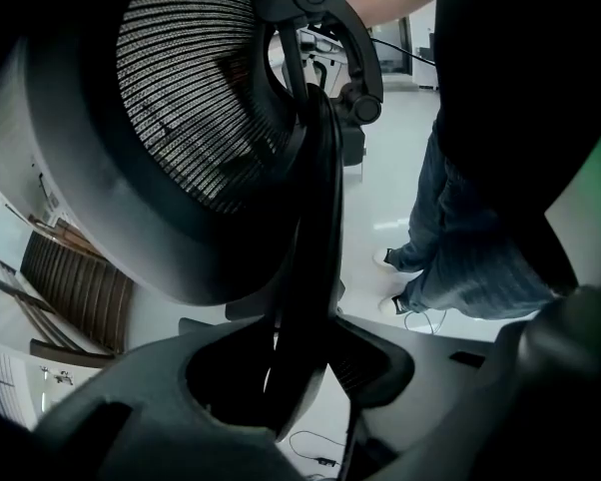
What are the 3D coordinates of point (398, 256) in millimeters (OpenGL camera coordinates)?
(579, -96, -798)

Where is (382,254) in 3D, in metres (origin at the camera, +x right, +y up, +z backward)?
(0.557, -0.097, -0.947)

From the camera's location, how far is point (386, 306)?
2.633ft

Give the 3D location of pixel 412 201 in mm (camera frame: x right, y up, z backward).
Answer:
(956, 337, -1096)

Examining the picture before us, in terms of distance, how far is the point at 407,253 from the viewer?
26.98 inches

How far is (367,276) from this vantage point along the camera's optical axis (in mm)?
967

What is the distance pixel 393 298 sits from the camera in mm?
808

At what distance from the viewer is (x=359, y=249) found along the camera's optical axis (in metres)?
1.061

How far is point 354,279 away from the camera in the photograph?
983 millimetres

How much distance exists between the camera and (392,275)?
0.920 m

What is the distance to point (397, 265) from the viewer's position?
2.712ft

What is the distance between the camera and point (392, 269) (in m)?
0.928
